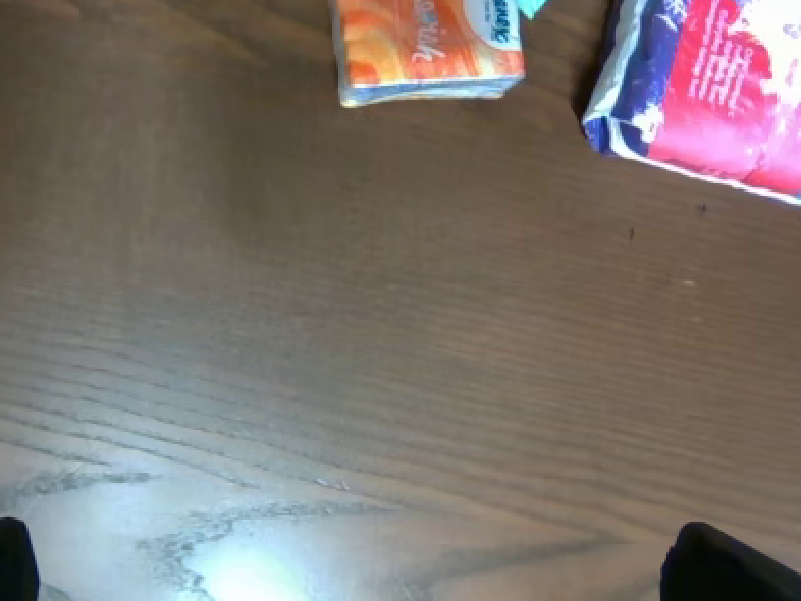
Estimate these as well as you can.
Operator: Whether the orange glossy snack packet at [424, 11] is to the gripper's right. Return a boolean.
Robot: True
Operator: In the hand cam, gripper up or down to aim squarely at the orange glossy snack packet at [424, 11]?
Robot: Up.
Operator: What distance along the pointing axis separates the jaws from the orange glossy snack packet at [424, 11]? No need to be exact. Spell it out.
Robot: Twenty-one centimetres.
